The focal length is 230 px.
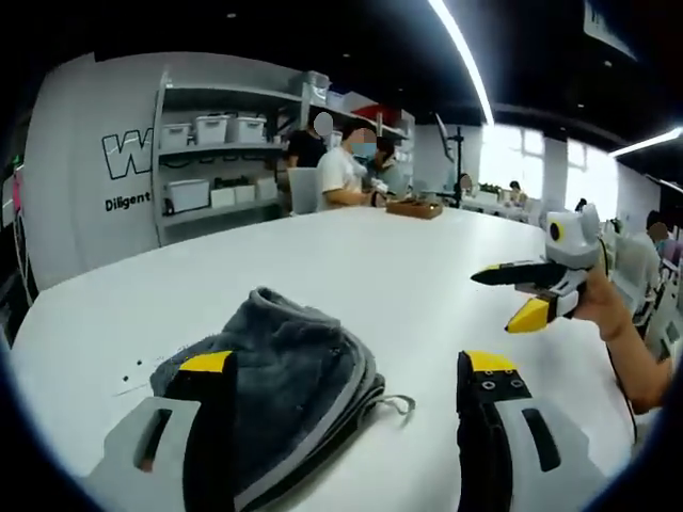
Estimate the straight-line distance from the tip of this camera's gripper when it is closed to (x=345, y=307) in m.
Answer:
0.226

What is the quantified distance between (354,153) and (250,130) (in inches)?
41.29

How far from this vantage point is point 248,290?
38.1 cm

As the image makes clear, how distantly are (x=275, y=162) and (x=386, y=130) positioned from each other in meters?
1.902

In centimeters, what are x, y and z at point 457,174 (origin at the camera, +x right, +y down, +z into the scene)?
(98.0, -71.7, 173.2)

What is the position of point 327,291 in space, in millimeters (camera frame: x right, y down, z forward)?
(-33, 63, 394)

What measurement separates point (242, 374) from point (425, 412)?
0.546ft

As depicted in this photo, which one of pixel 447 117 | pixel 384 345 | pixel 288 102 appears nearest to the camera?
pixel 384 345

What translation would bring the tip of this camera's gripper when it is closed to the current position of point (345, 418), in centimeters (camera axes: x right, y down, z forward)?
(0.2, 6.9, 1.1)

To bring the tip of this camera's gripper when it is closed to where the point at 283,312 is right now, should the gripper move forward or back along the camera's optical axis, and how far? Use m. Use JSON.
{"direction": "forward", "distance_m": 0.045}

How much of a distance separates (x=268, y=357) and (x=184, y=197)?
2.072 meters

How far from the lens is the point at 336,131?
2626 mm

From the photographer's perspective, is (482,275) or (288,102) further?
(288,102)

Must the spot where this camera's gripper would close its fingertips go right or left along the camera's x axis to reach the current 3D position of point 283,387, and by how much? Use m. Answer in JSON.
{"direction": "left", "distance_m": 0.039}

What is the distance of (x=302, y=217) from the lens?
3.412 ft

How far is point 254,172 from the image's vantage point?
8.041 feet

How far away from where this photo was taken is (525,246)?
2.284 feet

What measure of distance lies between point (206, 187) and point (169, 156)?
57.5cm

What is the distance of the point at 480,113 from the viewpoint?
355.8 centimetres

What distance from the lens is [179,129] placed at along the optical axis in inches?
50.87

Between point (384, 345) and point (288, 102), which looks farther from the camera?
point (288, 102)

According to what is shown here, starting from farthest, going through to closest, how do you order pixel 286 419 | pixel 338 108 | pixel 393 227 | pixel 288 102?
pixel 338 108 → pixel 288 102 → pixel 393 227 → pixel 286 419

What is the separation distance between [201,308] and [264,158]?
2657 mm

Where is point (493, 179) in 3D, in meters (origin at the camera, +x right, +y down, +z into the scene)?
(3.363, -1.733, 4.155)

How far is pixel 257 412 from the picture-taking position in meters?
0.111

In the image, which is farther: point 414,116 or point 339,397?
point 414,116

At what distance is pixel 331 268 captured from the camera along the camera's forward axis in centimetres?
49.2
